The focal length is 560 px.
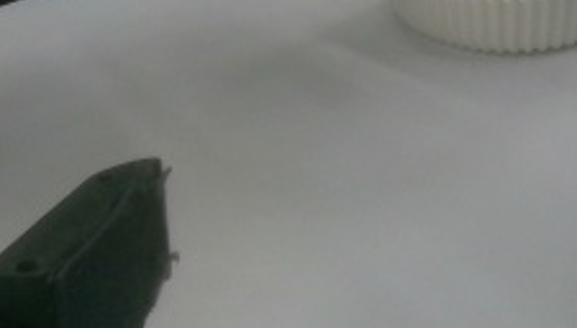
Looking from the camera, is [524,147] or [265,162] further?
[265,162]

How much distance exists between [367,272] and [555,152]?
3.76 inches

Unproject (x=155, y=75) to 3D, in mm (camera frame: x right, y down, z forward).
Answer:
(-81, -54, 347)

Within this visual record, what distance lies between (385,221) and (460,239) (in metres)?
0.029

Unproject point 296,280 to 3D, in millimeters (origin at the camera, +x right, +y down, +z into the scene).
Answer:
(3, 41, 200)

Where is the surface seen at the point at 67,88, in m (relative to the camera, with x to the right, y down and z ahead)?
(-0.136, -0.047, 0.356)

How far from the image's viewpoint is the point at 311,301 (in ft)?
0.627

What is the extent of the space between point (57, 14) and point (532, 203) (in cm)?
41.4

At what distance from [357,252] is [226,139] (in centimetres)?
10.2

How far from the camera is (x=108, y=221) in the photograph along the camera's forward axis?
76 mm

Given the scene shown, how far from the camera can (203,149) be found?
27.5 cm

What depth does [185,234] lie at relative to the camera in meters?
0.230

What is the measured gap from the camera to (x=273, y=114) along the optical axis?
286 mm

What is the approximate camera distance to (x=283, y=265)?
0.678 feet

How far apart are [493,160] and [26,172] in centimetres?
22.6

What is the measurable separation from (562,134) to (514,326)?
0.326ft

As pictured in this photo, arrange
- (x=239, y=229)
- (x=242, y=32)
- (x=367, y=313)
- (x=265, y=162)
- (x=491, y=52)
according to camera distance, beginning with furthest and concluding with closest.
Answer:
(x=242, y=32) → (x=491, y=52) → (x=265, y=162) → (x=239, y=229) → (x=367, y=313)

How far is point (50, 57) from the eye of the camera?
400mm

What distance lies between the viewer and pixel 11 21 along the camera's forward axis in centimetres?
48.0

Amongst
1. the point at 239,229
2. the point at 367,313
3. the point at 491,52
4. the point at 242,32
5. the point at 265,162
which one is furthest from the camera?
the point at 242,32

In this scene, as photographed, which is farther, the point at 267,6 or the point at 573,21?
the point at 267,6

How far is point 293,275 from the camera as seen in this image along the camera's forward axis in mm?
201
